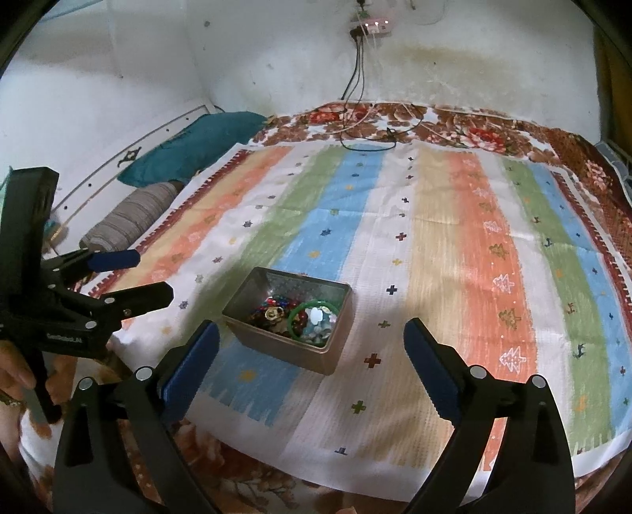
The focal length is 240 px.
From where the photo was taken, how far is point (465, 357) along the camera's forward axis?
0.238 meters

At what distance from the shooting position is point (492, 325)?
0.258 meters

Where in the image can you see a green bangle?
[294,326]

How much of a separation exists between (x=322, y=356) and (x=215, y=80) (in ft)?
4.810

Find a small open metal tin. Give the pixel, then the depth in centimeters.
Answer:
[336,356], 26.3 centimeters

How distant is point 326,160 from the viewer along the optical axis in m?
0.694

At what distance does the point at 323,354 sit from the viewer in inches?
9.05

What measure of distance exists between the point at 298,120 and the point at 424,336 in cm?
111.4

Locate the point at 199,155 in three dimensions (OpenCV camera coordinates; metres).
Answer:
(-0.451, -0.400, 0.814)

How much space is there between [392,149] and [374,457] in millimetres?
757

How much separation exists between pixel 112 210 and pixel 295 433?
94.2cm

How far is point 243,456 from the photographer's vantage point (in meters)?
0.189

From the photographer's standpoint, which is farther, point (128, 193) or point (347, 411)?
point (128, 193)

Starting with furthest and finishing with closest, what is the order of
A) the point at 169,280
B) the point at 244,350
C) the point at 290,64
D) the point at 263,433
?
the point at 290,64
the point at 169,280
the point at 244,350
the point at 263,433

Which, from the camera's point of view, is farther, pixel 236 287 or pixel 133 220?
pixel 133 220

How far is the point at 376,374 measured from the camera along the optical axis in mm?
248

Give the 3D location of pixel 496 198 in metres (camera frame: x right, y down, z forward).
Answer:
(0.422, -0.140, 0.439)

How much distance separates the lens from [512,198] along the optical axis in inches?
17.03

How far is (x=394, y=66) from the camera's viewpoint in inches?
28.74
